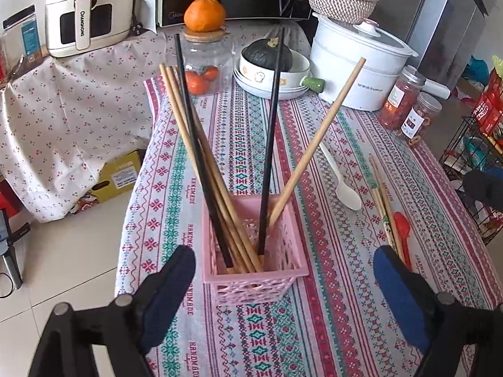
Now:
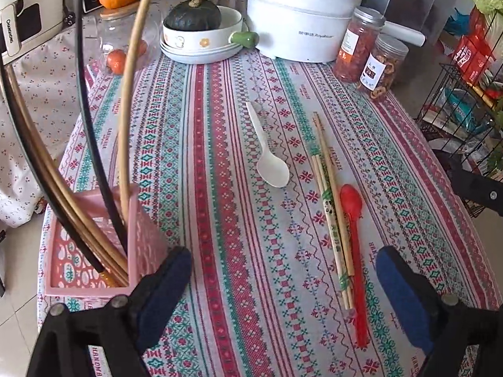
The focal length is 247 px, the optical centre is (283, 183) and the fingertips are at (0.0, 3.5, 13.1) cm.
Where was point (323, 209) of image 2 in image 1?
[384, 229]
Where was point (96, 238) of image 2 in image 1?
[240, 237]
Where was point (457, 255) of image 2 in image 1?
[474, 268]
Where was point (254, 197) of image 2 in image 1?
[334, 217]
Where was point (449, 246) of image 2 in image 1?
[469, 261]
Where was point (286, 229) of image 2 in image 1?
[360, 242]
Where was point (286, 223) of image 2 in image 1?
[359, 237]
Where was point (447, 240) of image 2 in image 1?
[467, 256]
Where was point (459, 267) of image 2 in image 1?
[476, 276]
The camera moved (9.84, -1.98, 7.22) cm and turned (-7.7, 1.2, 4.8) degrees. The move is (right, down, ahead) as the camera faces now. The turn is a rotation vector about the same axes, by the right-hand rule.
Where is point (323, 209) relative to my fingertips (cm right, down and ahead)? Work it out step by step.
In image 1: (384, 229)
Lens distortion: too large to triangulate
Estimated depth ≈ 27.2 cm
Right of the camera ≈ 4.5 cm
Down from the camera ≈ 3.0 cm
Offset = (right, down, depth) - fingertips = (4.5, 3.0, 27.2) - (0.0, 3.5, 13.1) = (4.5, -0.5, 14.1) cm
If I closed now, would that point be between the fingertips? no
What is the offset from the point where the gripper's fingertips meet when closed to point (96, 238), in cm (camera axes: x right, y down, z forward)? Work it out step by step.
In image 1: (240, 237)
Lens distortion: too large to triangulate
Estimated depth ≈ 13.9 cm
Right of the camera ≈ -13.7 cm
Down from the camera ≈ 4.1 cm
Offset = (right, down, depth) - fingertips = (-13.7, 4.1, 13.9) - (0.0, 3.5, 13.1) = (-13.7, 0.6, 0.8) cm
If I closed now, would that point be between the fingertips? no
